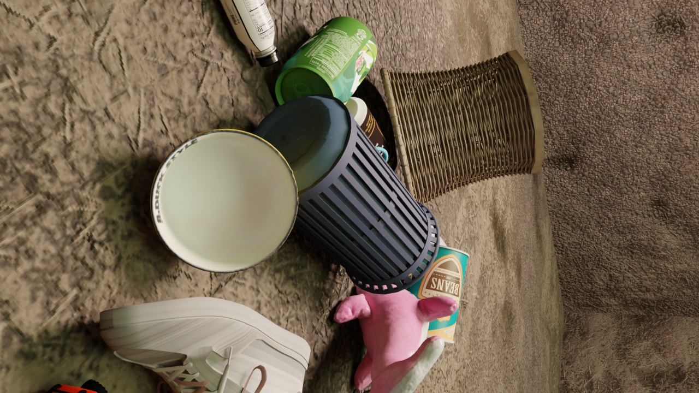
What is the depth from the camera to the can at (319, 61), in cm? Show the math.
Edge pixels: (361, 22), (279, 105)
Real size across the line of sight ≈ 14.2 cm
Size in pixels = √((361 − 279)² + (105 − 22)²) = 117 px
Focal length ≈ 500 px
Distance = focal length × real size ÷ size in pixels = 500 × 14.2 ÷ 117 = 60.7 cm
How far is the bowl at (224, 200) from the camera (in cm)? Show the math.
Edge pixels: (150, 200), (298, 200)
Real size across the line of sight ≈ 12.7 cm
Size in pixels = 298 − 150 = 148 px
Distance = focal length × real size ÷ size in pixels = 500 × 12.7 ÷ 148 = 42.9 cm
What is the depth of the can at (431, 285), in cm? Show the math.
Edge pixels: (443, 245), (426, 336)
Real size across the line of sight ≈ 15.4 cm
Size in pixels = √((443 − 426)² + (336 − 245)²) = 93 px
Distance = focal length × real size ÷ size in pixels = 500 × 15.4 ÷ 93 = 82.8 cm
